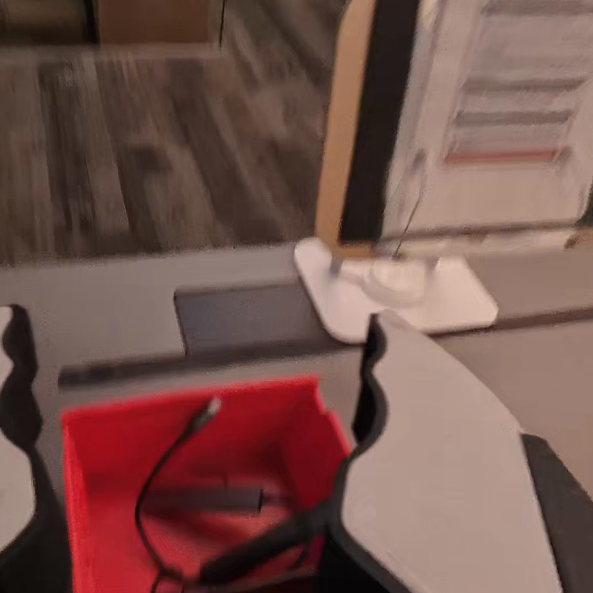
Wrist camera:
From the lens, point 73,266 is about 24.6 in away.
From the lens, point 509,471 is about 3.4 in away.
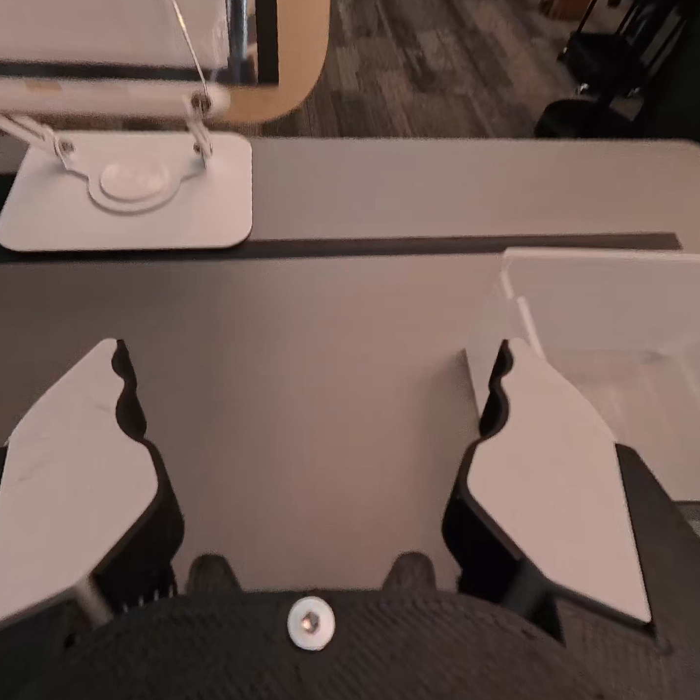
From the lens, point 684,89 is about 23.6 in away.
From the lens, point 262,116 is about 9.9 in away.
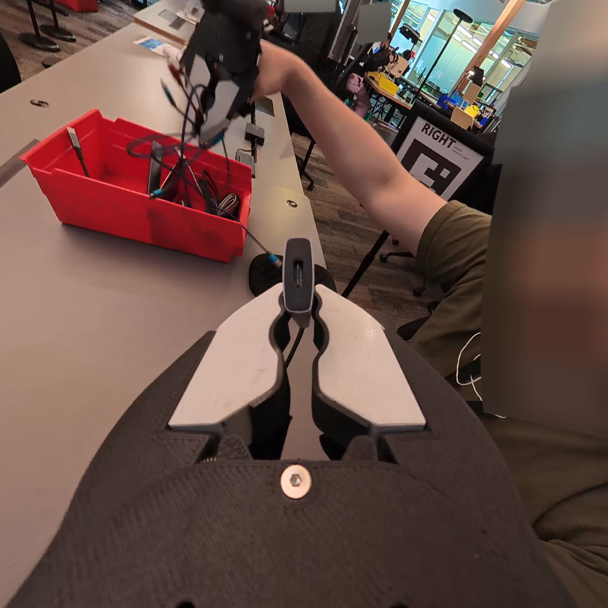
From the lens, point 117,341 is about 13.1 in away.
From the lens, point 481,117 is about 146.7 in away.
